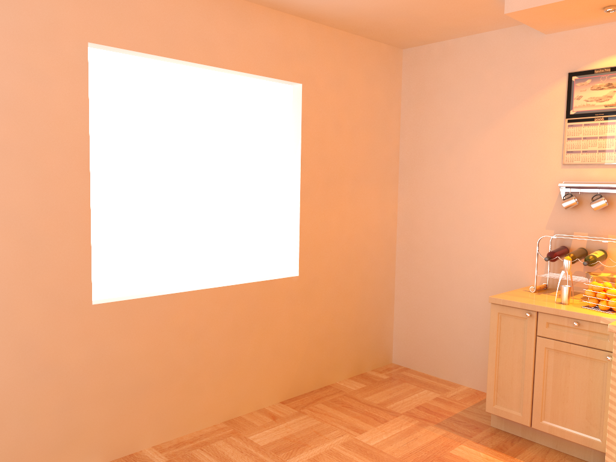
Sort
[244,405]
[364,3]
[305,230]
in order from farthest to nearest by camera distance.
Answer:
[305,230] → [244,405] → [364,3]

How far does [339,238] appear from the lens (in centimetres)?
412

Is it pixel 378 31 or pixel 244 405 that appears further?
pixel 378 31

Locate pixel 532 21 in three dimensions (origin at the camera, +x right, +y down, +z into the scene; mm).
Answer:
(1411, -1313, 3350)

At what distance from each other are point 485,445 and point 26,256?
279 cm

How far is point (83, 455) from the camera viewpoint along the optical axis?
2863 millimetres

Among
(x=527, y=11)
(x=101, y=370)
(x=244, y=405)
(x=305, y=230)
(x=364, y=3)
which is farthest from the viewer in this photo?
(x=305, y=230)

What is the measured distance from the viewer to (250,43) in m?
3.41

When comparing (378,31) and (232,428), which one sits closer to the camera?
(232,428)

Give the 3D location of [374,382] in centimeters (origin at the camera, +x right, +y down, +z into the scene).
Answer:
(53, 120, 423)

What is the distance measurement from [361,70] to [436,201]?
1194mm

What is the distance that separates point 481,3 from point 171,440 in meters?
3.29

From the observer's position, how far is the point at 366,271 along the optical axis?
437 centimetres

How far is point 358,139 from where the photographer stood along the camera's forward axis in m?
4.18

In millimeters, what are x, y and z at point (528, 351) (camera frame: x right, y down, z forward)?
(1320, 719, 3195)

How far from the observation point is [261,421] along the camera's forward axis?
3497mm

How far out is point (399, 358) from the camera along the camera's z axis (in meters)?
4.65

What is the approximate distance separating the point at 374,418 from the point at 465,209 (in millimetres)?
1706

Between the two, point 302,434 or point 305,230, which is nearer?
point 302,434

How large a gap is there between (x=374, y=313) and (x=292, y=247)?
1.06 meters

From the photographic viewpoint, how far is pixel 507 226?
3.88 meters

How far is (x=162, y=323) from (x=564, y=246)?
2633 millimetres

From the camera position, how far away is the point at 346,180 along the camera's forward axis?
412 cm
